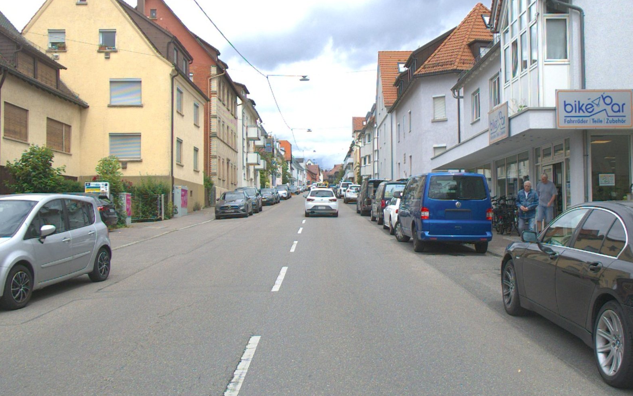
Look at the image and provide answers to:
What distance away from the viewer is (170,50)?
39.0 meters

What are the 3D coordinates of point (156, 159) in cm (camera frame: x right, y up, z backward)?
(-885, 202, -3635)

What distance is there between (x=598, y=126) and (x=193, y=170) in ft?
100

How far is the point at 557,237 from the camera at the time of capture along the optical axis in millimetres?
7200

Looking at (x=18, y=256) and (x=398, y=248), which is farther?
(x=398, y=248)

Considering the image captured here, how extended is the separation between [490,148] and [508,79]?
7.12 ft

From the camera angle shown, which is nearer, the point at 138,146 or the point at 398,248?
the point at 398,248

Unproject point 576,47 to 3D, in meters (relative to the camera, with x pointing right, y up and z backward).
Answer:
(6.97, 3.83, -17.12)

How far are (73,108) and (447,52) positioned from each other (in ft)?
74.3

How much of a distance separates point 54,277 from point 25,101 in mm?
22173

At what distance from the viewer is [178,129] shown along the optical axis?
38441mm

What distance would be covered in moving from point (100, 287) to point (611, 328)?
839cm

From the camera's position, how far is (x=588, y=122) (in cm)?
1619

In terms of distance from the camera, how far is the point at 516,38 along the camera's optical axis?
1944 cm

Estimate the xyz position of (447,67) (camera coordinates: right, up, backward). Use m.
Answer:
(8.12, 7.70, -39.84)

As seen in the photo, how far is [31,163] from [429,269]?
20.2 m

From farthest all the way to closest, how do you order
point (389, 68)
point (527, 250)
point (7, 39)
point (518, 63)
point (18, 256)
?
1. point (389, 68)
2. point (7, 39)
3. point (518, 63)
4. point (18, 256)
5. point (527, 250)

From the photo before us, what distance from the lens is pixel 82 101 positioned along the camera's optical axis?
36461 millimetres

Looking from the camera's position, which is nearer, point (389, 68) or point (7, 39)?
point (7, 39)

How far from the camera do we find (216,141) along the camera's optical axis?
5251 cm

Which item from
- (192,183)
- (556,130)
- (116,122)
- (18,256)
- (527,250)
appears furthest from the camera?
(192,183)

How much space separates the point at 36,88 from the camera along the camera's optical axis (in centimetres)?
2959

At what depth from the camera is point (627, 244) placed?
18.1 feet
